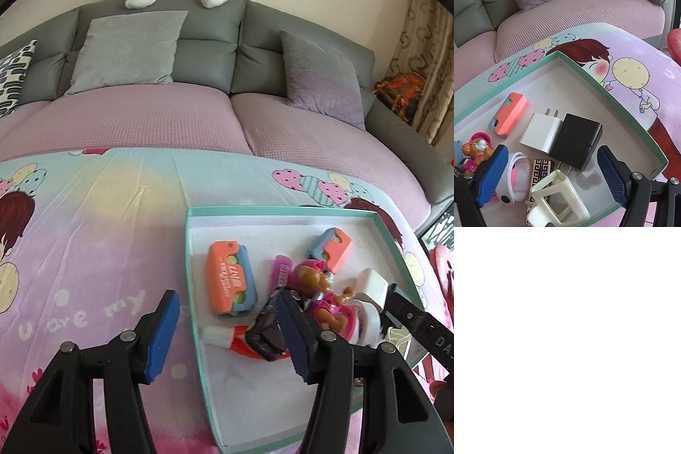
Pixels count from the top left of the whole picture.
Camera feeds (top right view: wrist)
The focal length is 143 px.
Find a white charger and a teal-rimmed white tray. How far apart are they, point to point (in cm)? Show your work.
White charger: pixel (540, 132), depth ≈ 15.8 cm
Teal-rimmed white tray: pixel (618, 104), depth ≈ 14.9 cm
Gap across the image ≈ 9.3 cm
Depth gap = 15.8 - 14.9 = 0.9 cm
Distance = √(gap across the image² + depth gap²) = √(9.3² + 0.9²) = 9.3 cm
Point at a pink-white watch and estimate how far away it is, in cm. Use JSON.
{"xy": [516, 176], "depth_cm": 14.3}
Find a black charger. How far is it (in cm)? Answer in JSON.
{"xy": [576, 141], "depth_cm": 13.8}
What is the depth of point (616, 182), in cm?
7.4
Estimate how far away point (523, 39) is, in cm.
41.3
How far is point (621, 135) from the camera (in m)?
0.151
